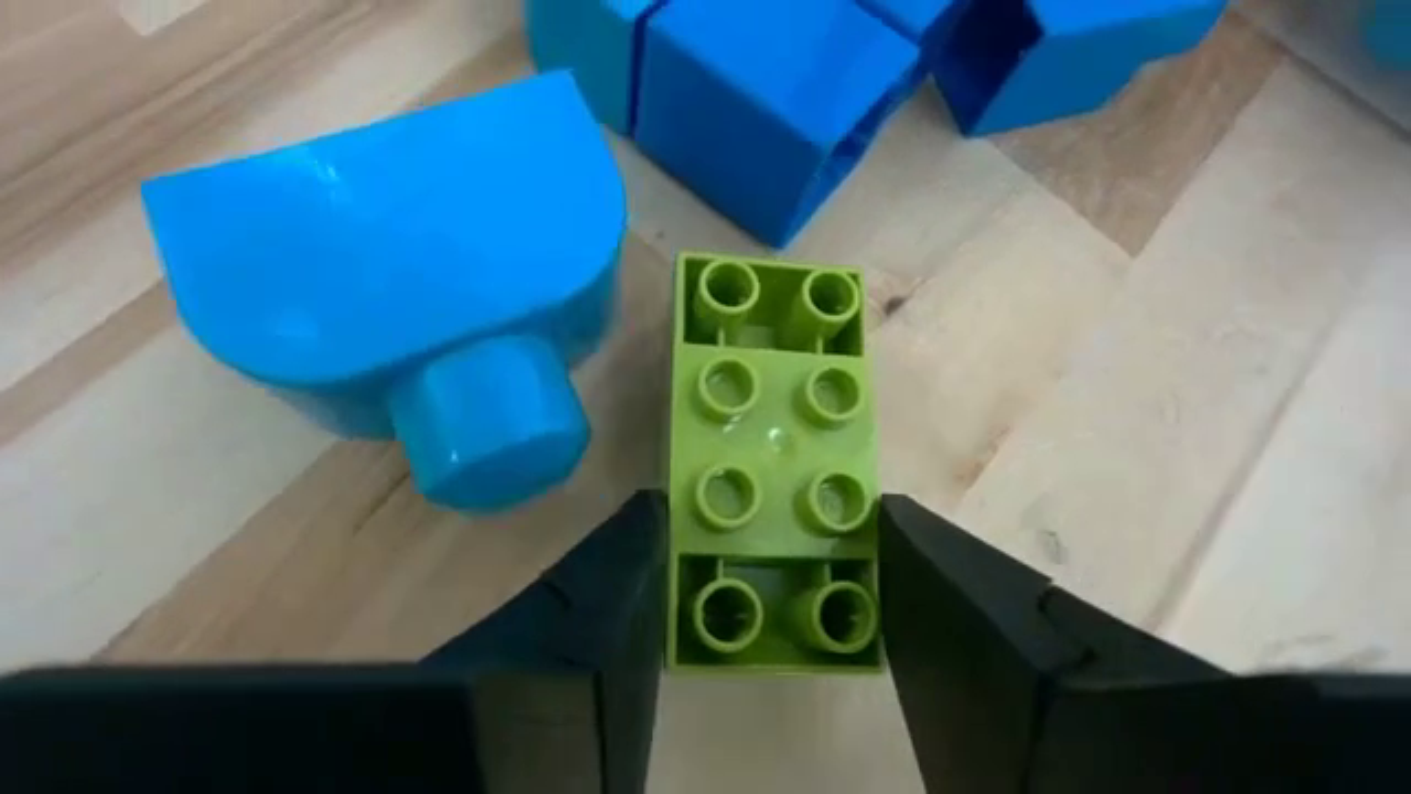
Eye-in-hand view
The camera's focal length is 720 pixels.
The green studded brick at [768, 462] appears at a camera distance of 10.3 cm.
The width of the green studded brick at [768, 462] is 3.0 cm.
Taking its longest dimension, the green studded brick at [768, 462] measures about 6.0 cm.
